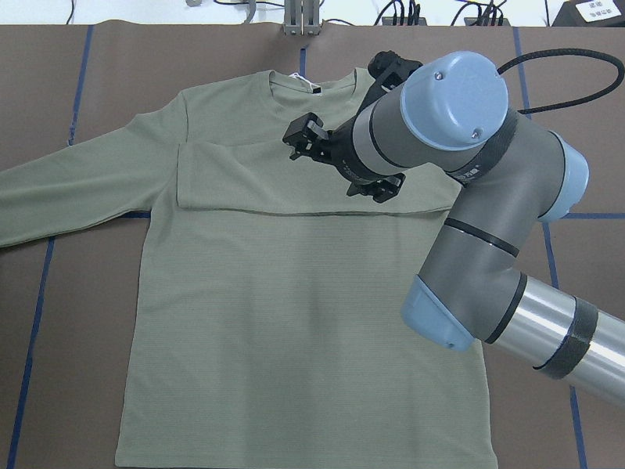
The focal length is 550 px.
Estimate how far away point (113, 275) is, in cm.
85.8
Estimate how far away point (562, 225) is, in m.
0.895
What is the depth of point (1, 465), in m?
0.758
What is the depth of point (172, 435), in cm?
77.0
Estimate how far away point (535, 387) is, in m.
0.798
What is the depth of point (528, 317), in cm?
48.8
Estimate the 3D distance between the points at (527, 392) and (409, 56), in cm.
63.8
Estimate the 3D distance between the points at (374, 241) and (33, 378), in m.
0.549
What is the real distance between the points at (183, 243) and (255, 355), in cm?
22.0
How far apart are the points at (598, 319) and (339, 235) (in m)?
0.465
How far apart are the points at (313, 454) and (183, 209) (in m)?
0.438
